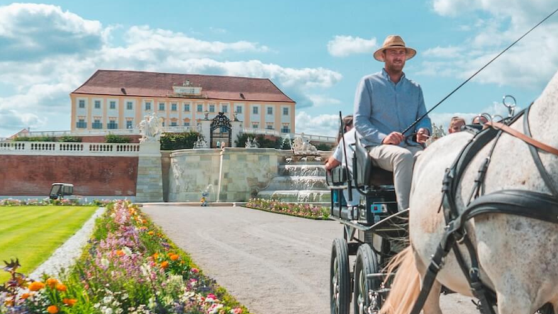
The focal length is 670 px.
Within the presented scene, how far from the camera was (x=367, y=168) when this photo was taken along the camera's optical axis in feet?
18.1

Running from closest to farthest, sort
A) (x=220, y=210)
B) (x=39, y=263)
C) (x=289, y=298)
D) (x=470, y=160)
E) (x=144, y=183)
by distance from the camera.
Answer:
(x=470, y=160)
(x=289, y=298)
(x=39, y=263)
(x=220, y=210)
(x=144, y=183)

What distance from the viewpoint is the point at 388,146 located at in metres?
5.23

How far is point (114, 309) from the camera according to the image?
23.7ft

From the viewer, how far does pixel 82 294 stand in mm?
7475

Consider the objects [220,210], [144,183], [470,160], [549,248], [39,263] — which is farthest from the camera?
[144,183]

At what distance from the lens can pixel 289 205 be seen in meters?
33.0

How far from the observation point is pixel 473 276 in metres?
3.23

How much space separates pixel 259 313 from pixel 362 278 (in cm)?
295

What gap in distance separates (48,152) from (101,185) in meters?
4.12

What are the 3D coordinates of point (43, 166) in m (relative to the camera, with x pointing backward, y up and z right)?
(-49.38, -0.88, -15.46)

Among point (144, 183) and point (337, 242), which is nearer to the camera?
point (337, 242)

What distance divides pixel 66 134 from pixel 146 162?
25.8 meters

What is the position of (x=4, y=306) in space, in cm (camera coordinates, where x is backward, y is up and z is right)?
(-716, -150, -265)

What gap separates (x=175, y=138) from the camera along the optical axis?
6303cm

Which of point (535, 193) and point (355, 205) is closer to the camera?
point (535, 193)

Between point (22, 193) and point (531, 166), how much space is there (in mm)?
49637

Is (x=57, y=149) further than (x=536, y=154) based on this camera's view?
Yes

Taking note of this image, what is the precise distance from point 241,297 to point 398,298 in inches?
207

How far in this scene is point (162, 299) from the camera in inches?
292

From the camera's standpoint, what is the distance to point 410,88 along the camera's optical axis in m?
6.05

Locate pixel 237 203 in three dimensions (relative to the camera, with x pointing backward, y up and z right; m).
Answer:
(-41.91, -2.90, -2.37)

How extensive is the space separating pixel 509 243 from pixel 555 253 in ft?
0.71
